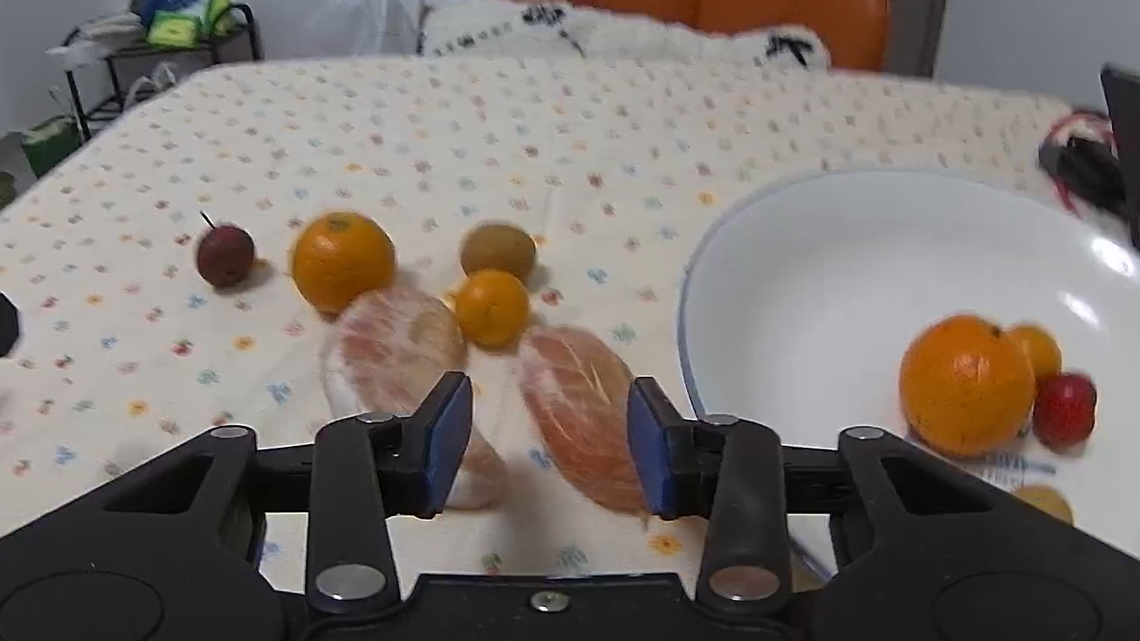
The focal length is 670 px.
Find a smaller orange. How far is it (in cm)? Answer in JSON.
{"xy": [492, 302], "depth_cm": 22.0}
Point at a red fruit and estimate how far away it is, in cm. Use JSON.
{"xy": [1066, 399], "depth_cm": 15.6}
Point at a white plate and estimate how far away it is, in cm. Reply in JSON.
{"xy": [811, 286], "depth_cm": 22.3}
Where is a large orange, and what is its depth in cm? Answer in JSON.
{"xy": [966, 383], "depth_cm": 15.7}
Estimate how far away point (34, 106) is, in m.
1.98
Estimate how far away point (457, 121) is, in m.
0.38
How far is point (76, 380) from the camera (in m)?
0.21
